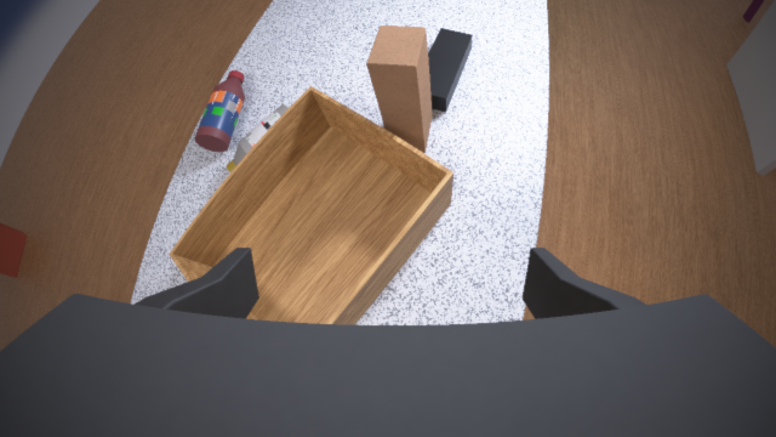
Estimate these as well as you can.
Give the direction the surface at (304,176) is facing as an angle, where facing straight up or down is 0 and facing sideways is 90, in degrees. 0°.
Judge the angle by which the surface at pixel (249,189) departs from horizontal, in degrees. 90°.
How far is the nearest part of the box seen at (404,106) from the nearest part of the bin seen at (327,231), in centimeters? 1.7 centimeters.
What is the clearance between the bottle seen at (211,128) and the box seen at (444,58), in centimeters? 27.8 centimeters.
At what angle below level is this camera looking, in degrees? 70°.
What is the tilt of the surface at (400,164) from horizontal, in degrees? 89°.
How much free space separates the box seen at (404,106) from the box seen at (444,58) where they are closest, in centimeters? 1.5 centimeters.
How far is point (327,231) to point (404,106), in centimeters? 18.4 centimeters.
